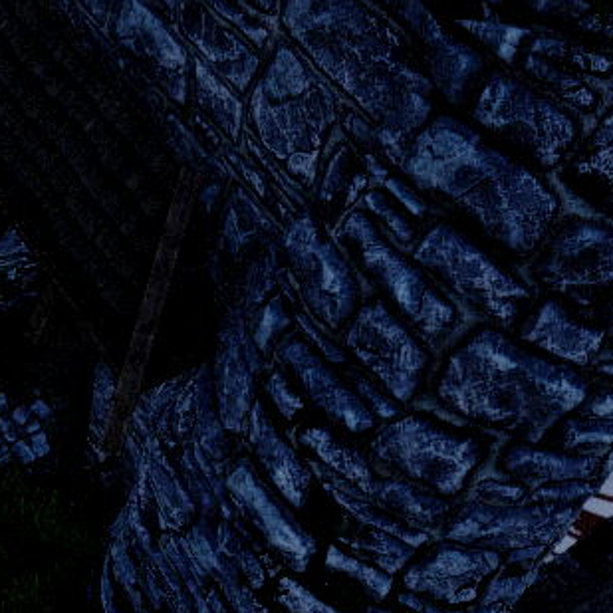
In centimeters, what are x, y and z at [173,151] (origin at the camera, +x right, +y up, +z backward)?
(-103, 125, -508)

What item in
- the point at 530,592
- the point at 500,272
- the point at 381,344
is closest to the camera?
the point at 500,272

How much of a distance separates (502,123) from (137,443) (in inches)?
279

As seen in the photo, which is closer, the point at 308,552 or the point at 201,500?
the point at 308,552

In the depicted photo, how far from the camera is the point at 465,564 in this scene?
14.6ft

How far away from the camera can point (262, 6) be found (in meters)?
3.96

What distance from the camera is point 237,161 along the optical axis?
15.8ft

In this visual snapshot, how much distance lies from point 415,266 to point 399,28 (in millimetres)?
1325

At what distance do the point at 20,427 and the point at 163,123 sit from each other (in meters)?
6.39

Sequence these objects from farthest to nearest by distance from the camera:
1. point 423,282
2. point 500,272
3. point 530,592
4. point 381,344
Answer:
point 530,592 → point 381,344 → point 423,282 → point 500,272

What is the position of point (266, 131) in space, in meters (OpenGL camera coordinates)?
(-0.27, 1.24, -4.41)

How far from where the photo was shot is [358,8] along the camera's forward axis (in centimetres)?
338

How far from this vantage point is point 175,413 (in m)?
6.10

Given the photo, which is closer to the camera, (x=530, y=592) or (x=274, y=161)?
(x=274, y=161)

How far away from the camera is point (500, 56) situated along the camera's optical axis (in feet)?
9.03

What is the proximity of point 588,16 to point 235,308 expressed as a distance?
12.1 feet

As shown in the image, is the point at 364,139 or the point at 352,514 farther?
the point at 352,514

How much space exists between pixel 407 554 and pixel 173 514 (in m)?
2.49

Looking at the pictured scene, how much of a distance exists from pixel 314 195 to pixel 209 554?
327cm

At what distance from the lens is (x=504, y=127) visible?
285 cm

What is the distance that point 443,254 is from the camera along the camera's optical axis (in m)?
3.37

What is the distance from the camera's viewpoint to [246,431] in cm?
508

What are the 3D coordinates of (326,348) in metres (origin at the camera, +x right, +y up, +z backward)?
(0.15, -0.25, -4.23)
